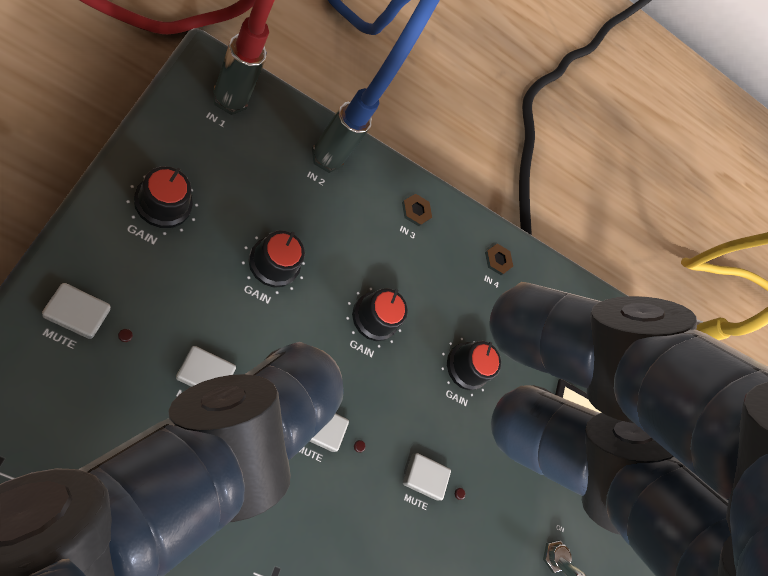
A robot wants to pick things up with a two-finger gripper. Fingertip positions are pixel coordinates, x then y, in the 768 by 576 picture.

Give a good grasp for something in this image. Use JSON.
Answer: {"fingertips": [[102, 185], [220, 219]]}

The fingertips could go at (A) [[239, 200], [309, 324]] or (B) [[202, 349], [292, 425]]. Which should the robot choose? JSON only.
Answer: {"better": "A", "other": "misses"}

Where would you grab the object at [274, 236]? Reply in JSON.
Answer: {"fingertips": [[229, 229], [317, 296]]}

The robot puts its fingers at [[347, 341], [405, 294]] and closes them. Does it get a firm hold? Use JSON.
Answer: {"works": true}

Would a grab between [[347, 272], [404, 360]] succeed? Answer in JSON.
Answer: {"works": true}

